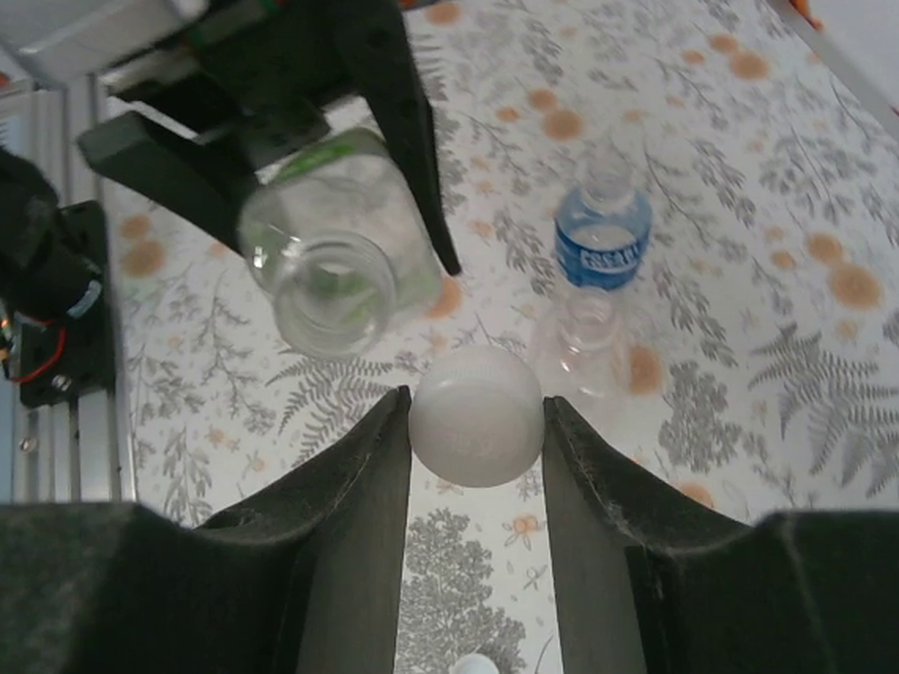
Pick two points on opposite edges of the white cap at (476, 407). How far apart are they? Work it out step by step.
Actual span ≈ 3.2 cm
Endpoints: (476, 346), (476, 486)
Span in pixels = 486 − 346 = 140 px
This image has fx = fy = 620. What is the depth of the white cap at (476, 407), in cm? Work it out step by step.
Depth = focal length × actual span ÷ span in pixels = 620 × 3.2 ÷ 140 = 14.2 cm
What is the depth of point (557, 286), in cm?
51.3
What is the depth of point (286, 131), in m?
0.242
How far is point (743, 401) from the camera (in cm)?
45.7
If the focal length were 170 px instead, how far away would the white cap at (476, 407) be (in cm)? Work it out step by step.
Depth = focal length × actual span ÷ span in pixels = 170 × 3.2 ÷ 140 = 3.9 cm
